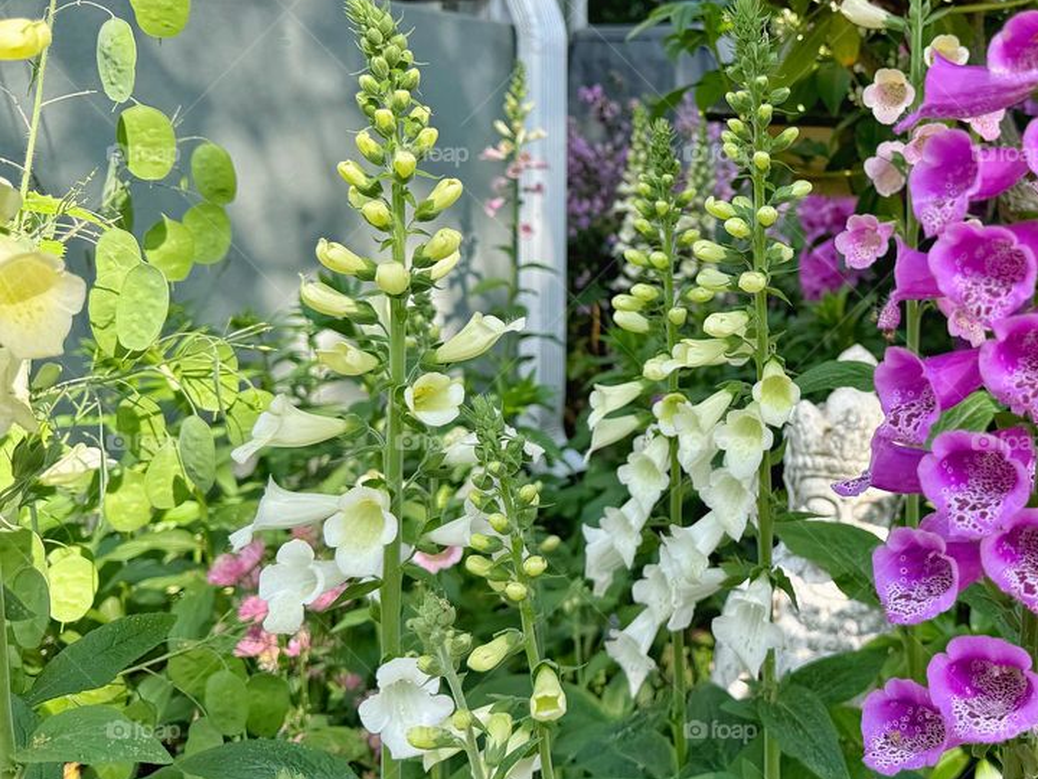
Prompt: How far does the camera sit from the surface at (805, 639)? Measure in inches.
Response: The camera is 62.7 in from the surface at (805, 639).

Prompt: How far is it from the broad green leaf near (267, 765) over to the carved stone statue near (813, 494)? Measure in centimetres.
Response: ~84.0 cm

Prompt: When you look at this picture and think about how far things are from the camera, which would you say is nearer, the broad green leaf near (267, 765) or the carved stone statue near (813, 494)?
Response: The broad green leaf, it seems.

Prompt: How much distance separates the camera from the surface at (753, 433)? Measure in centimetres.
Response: Maybe 101.9 cm.

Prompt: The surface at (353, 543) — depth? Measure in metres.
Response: Close to 0.884 m.

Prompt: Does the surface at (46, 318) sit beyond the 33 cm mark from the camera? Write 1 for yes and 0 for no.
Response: 1

